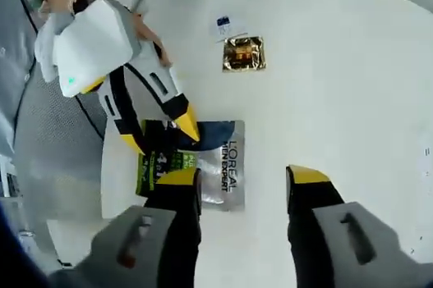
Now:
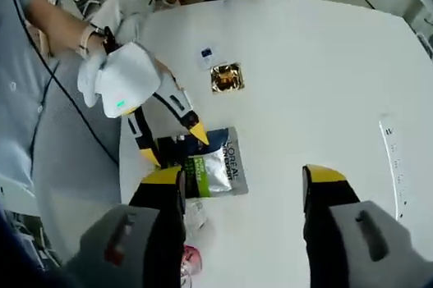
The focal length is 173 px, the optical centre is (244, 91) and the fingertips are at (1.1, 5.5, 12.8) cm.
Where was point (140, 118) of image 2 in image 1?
[119, 96]
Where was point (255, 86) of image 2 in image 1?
[276, 68]
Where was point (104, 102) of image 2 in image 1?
[60, 77]
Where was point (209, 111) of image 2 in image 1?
[214, 95]
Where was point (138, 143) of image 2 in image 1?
[118, 126]
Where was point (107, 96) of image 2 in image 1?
[61, 69]
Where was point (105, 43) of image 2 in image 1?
[75, 1]
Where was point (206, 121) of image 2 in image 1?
[207, 109]
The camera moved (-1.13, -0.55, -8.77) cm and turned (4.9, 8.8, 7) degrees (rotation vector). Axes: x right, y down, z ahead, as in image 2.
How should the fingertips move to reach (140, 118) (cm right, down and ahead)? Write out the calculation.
Match in image 1: (119, 96)
Lens distortion: too large to triangulate
Depth ~ 22.6 cm
Right of the camera ~ -15.8 cm
Down from the camera ~ 4.0 cm
Offset = (right, down, depth) - fingertips = (-15.8, 4.0, 22.6) - (1.1, 5.5, 12.8) = (-16.9, -1.5, 9.8) cm
Between the fingers? no
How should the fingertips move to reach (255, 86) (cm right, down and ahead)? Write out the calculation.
Match in image 1: (276, 68)
Lens distortion: small
Without the rotation = (276, 68) rotated by (-4.9, -8.8, -7) degrees = (247, 81)
Parallax in x = 247 - 255 = -8 px, too small to triangulate
Depth ~ 34.7 cm
Right of the camera = (x - centre x) * depth / focal length = (255 - 244) * 34.7 / 173 = 2.2 cm
Down from the camera = (y - centre y) * depth / focal length = (86 - 91) * 34.7 / 173 = -1.0 cm
Offset = (right, down, depth) - fingertips = (2.2, -1.0, 34.7) - (1.1, 5.5, 12.8) = (1.1, -6.5, 21.9) cm
Between the fingers? no
